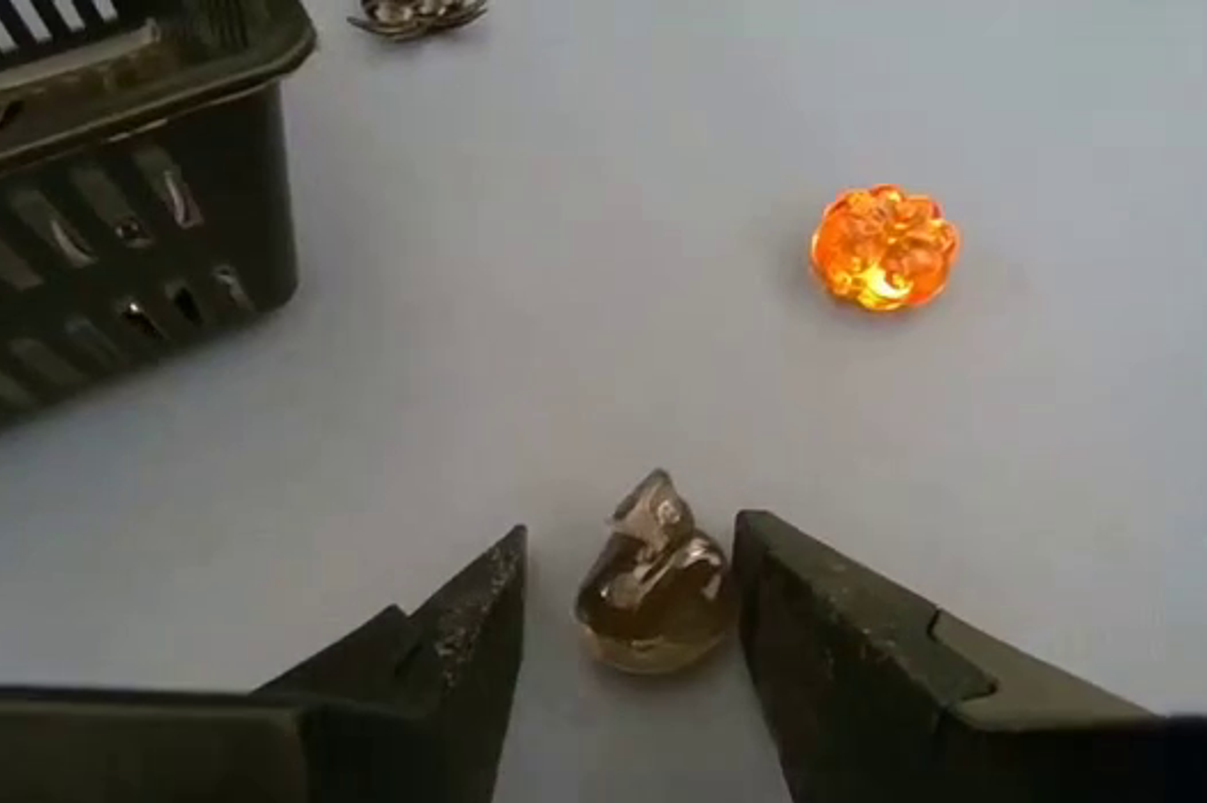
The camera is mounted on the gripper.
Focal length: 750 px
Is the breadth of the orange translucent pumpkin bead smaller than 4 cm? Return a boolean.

True

